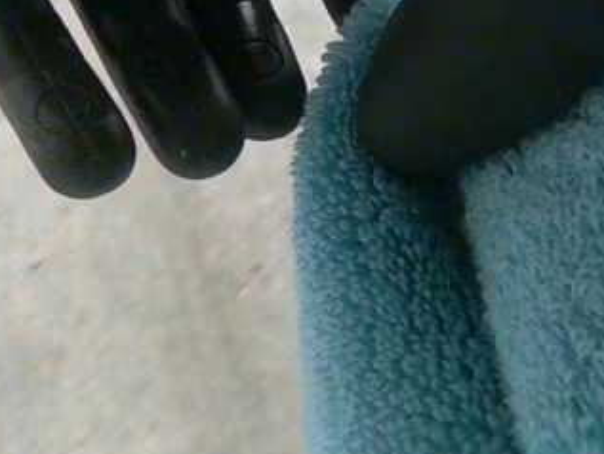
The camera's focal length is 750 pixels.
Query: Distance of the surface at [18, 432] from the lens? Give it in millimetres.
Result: 681mm
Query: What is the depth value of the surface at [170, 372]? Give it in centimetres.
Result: 74cm
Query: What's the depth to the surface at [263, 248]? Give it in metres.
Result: 0.79m
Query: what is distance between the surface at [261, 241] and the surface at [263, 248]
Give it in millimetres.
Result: 8mm
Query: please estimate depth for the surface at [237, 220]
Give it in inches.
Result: 31in
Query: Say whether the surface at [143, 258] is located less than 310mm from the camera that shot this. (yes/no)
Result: no
